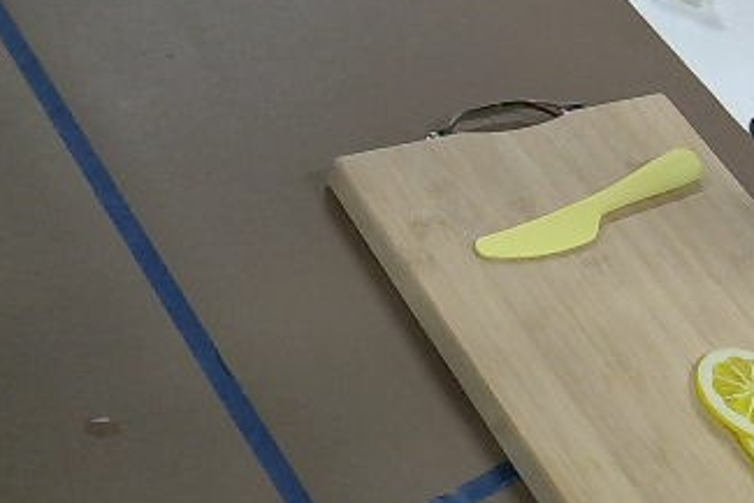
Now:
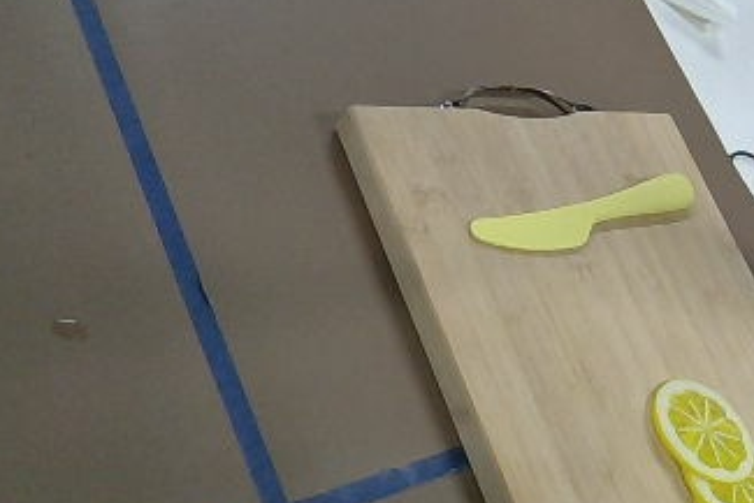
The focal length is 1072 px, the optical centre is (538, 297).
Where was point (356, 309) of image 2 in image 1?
[378, 350]
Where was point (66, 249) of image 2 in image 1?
[85, 353]
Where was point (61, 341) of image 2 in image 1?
[95, 440]
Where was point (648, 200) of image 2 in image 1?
[655, 181]
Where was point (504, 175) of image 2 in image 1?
[501, 189]
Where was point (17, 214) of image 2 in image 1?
[33, 330]
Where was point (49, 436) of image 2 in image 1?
out of view
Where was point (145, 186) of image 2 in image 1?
[151, 278]
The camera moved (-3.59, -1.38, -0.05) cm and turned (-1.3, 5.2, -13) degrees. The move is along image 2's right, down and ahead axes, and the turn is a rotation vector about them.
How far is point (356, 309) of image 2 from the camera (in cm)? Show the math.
In image 1: (378, 350)
Lens distortion: small
Corrected for the turn = (378, 350) rotated by (1.3, -5.2, 13) degrees = (273, 277)
Parallax in x = 273 − 356 = -83 px
Pixels from centre = 273 − 538 = -265 px
Depth = (focal length × move right − pixels from centre × move ahead) / parallax = (1072 × (-3.59) − (-265) × (-0.05)) / (-83) = (-3848.48 − 13.25) / (-83) = -3861.73 / (-83) = 46.5 cm
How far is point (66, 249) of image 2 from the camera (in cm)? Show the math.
In image 1: (85, 353)
Lens distortion: small
Corrected for the turn = (85, 353) rotated by (1.3, -5.2, 13) degrees = (-32, 212)
Parallax in x = -32 − 66 = -98 px
Pixels from centre = -32 − 538 = -570 px
Depth = (focal length × move right − pixels from centre × move ahead) / parallax = (1072 × (-3.59) − (-570) × (-0.05)) / (-98) = (-3848.48 − 28.5) / (-98) = -3876.98 / (-98) = 39.6 cm
